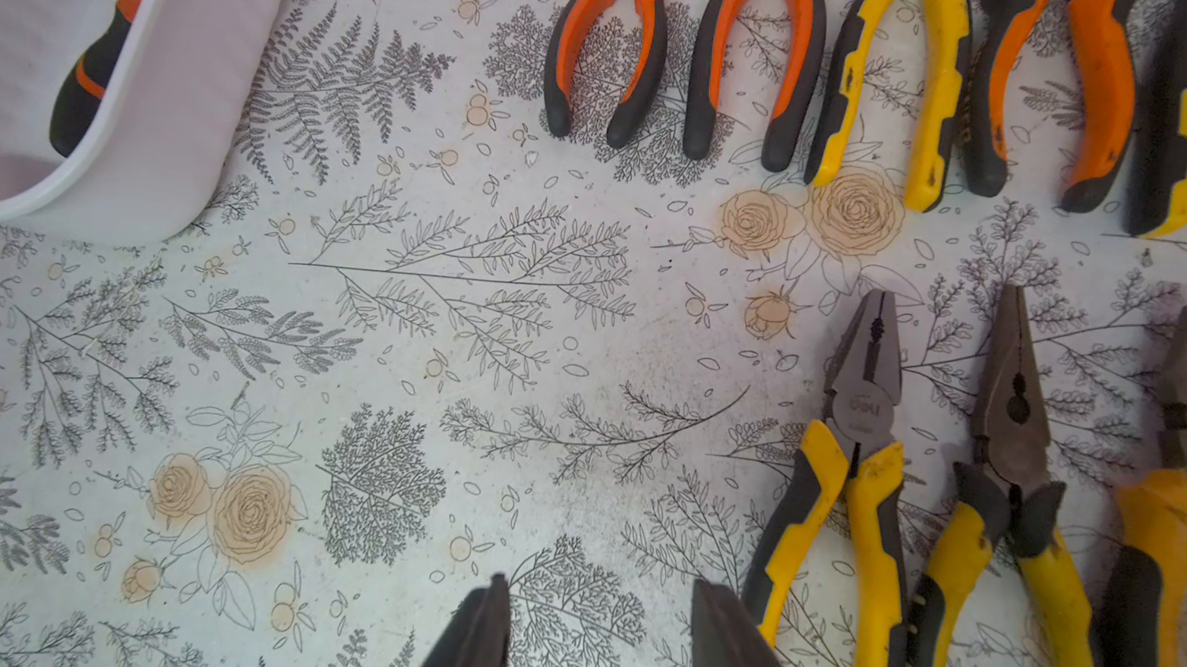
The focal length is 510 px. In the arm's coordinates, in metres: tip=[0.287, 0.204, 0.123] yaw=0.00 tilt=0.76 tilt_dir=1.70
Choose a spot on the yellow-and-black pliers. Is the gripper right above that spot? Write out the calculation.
Yellow-and-black pliers: at (1011, 495)
Where the gripper would land: (629, 553)
Error right in the image: about 0.137 m
Error up in the image: about 0.021 m
Image right, in the arm's axes = (cos(yaw), sin(yaw)) = (cos(0.00), sin(0.00)) = (1.000, 0.000)
Image up, in the arm's axes = (-sin(yaw), cos(yaw)) = (0.000, 1.000)
Move = error right * image right + error up * image up = 0.137 * (1.000, 0.000) + 0.021 * (0.000, 1.000) = (0.137, 0.021) m
New position = tip + move = (0.287, 0.204) + (0.137, 0.021) = (0.424, 0.225) m
Distance to move = sqrt(0.137^2 + 0.021^2) = 0.139 m
Lined up (within 0.02 m)? 0.139 >= 0.02, so no
